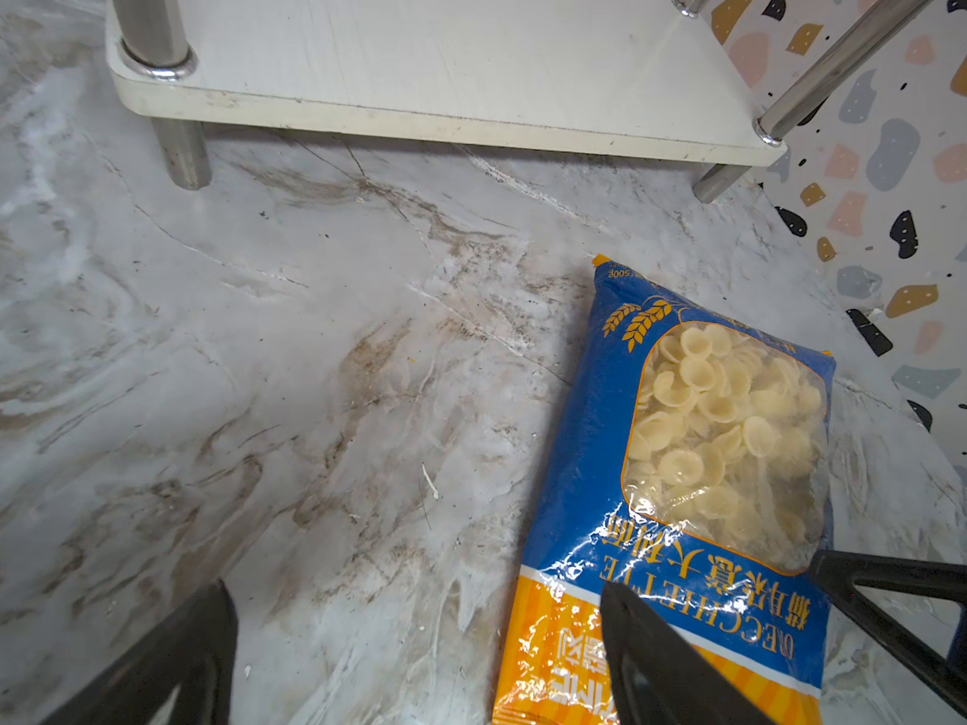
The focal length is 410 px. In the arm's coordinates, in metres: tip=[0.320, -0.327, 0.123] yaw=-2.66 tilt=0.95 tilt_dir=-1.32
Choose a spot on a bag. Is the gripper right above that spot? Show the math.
Bag: pixel (685, 502)
Where the gripper would land: (353, 607)
Gap right in the picture ~ 0.169 m
Gap up in the picture ~ 0.046 m
Picture right, in the arm's axes = (cos(yaw), sin(yaw)) = (cos(-2.66), sin(-2.66)) = (-0.886, -0.463)
Picture up, in the arm's axes = (-sin(yaw), cos(yaw)) = (0.463, -0.886)
Move = gap right * picture right + gap up * picture up = 0.169 * (-0.886, -0.463) + 0.046 * (0.463, -0.886) = (-0.128, -0.119) m
New position = tip + move = (0.320, -0.327) + (-0.128, -0.119) = (0.192, -0.446) m
Distance to move = sqrt((-0.128)**2 + (-0.119)**2) = 0.175 m
Lined up (within 0.02 m)? 0.175 >= 0.02, so no
